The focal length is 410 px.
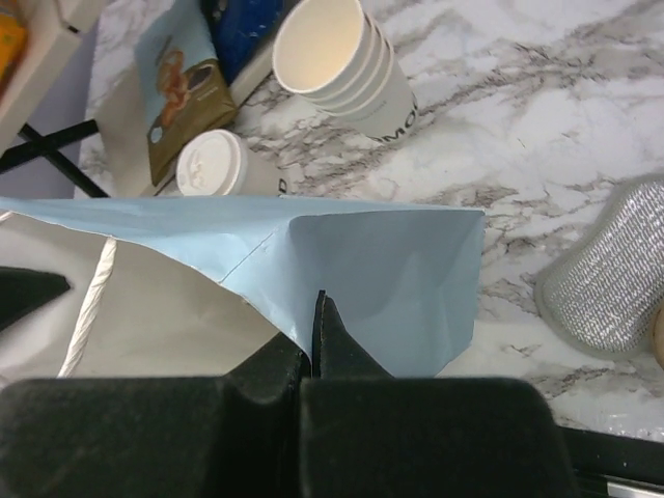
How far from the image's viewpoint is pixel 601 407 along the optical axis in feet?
1.073

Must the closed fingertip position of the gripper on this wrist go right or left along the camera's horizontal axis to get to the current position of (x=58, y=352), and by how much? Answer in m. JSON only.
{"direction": "left", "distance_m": 0.163}

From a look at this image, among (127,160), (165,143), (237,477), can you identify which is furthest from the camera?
(127,160)

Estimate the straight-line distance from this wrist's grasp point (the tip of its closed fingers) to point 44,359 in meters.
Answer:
0.201

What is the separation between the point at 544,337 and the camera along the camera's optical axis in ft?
1.166

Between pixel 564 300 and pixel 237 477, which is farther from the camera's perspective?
pixel 564 300

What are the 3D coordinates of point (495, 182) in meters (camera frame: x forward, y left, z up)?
(0.397, -0.157, 0.068)

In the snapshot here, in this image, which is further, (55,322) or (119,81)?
(119,81)

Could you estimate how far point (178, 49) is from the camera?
22.87 inches

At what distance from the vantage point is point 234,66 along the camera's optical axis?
1.820ft

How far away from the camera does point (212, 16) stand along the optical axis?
586mm

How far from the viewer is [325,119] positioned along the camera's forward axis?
51.5 cm

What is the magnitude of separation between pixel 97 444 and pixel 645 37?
0.477m

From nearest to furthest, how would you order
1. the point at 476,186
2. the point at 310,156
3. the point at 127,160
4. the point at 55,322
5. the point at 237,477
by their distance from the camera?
the point at 237,477
the point at 55,322
the point at 476,186
the point at 310,156
the point at 127,160

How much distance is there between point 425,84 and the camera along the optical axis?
0.452 m

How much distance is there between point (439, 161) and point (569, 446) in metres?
0.288

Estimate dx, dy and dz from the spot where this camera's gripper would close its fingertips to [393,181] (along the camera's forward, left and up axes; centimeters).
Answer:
(30.5, -7.2, 9.8)

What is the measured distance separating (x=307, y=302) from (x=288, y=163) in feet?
1.424

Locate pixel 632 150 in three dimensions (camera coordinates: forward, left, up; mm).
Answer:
(343, -254, 86)

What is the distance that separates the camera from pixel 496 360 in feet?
1.221

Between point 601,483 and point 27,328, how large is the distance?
0.431 m

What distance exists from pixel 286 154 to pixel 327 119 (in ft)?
0.230

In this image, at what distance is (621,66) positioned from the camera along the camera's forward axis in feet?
1.172

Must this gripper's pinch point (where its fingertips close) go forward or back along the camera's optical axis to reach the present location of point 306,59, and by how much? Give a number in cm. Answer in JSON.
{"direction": "forward", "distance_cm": 20.5}

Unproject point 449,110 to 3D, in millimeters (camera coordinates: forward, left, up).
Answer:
(433, -123, 150)

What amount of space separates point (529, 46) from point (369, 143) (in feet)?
0.616

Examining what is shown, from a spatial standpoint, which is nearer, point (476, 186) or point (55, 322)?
point (55, 322)
